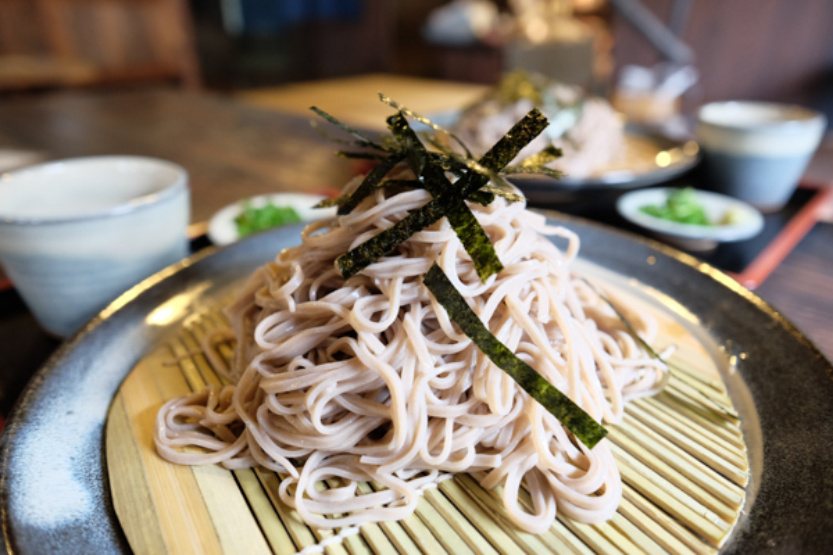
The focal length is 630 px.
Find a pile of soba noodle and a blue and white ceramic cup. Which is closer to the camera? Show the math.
Pile of soba noodle: at (417, 372), depth ≈ 20.9 cm
Blue and white ceramic cup: at (757, 149), depth ≈ 41.0 cm
Comparison: 20.9 < 41.0
Closer to the camera: pile of soba noodle
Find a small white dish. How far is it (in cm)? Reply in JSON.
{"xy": [692, 231], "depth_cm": 33.9}
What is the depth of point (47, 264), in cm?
25.4
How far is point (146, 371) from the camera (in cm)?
23.9
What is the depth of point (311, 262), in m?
0.235
